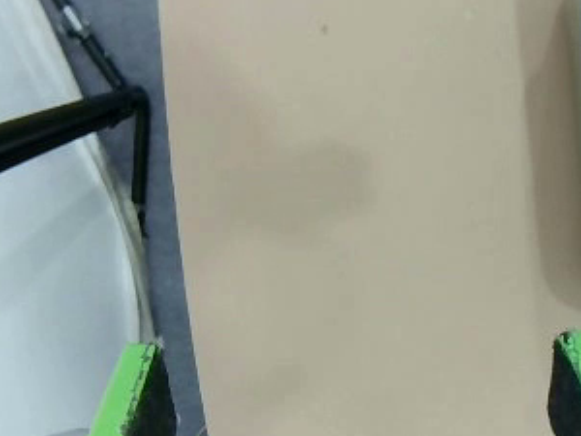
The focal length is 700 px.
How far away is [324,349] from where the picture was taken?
36.4 cm

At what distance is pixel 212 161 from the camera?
13.44 inches

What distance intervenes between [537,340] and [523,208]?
74mm

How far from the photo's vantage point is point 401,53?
0.318 meters

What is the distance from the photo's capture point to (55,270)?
3.056 ft

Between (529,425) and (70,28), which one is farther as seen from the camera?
(70,28)

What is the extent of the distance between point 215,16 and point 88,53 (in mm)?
862

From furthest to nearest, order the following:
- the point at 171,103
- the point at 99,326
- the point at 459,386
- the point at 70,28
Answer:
the point at 70,28, the point at 99,326, the point at 459,386, the point at 171,103

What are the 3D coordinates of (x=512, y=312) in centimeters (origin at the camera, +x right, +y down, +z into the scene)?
(11.4, 5.0, 34.9)

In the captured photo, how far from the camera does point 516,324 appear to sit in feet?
1.152

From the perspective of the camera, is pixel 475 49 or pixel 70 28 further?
pixel 70 28

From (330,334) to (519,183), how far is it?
0.124 meters

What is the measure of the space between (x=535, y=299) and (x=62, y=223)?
0.781 meters

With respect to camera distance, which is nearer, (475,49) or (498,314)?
(475,49)

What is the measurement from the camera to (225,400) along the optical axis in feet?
1.241

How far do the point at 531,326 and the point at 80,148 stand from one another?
2.860 ft

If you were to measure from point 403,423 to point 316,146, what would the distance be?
0.526ft

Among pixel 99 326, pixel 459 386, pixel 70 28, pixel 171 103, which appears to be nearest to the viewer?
pixel 171 103

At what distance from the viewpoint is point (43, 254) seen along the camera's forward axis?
36.10 inches

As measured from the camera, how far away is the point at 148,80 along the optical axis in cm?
113.1

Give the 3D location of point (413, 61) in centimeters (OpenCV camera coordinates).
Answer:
(5.7, -7.3, 31.9)

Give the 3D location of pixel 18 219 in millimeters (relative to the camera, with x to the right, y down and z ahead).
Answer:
(-360, 6, 884)

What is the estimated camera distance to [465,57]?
0.316 metres
